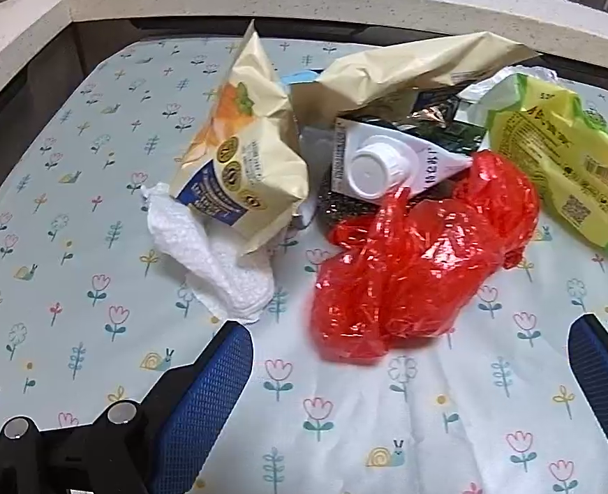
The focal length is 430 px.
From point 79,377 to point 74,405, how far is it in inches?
0.73

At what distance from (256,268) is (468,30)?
1.183ft

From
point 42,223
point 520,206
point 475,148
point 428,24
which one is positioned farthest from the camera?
point 428,24

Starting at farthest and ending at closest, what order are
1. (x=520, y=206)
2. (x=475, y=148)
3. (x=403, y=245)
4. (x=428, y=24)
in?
(x=428, y=24)
(x=475, y=148)
(x=520, y=206)
(x=403, y=245)

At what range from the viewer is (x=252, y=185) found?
212mm

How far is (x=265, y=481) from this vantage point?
196 millimetres

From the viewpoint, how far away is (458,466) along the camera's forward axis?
0.629 ft

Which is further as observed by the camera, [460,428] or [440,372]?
[440,372]

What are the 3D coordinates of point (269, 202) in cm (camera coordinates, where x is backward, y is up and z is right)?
(-21.4, 2.2, -1.8)

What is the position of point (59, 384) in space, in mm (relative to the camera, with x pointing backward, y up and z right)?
(-226, -86, -156)

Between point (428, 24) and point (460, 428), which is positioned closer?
point (460, 428)

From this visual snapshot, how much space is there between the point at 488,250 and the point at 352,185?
0.079 metres

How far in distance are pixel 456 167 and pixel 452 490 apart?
0.580 ft

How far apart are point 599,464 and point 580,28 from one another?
0.463 m

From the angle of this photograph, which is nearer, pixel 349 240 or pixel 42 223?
pixel 349 240

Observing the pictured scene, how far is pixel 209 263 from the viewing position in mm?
239

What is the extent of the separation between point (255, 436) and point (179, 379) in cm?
13.5

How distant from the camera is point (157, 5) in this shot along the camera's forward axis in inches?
17.22

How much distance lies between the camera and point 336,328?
21.0 cm

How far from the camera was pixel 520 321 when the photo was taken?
24.0cm

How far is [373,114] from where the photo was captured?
0.789 ft

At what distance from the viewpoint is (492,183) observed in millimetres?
214

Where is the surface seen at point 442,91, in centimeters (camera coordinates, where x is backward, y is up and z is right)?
(-26.0, 10.3, 9.0)
